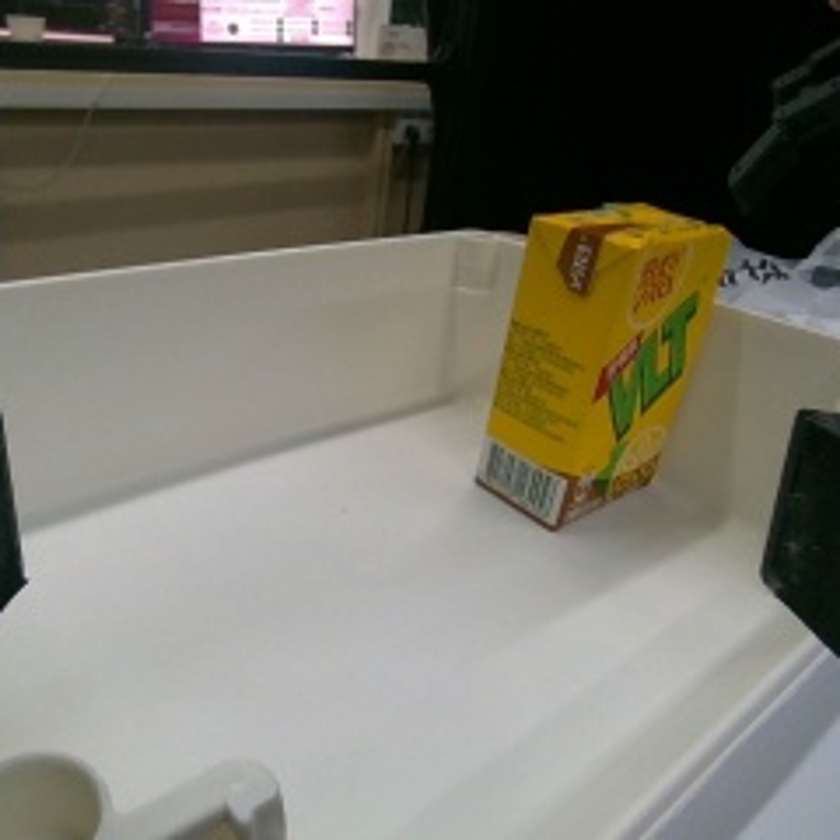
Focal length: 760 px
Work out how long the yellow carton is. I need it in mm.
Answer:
122 mm end to end.
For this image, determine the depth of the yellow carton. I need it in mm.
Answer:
Its depth is about 238 mm.
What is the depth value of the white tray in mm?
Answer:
241 mm, roughly.
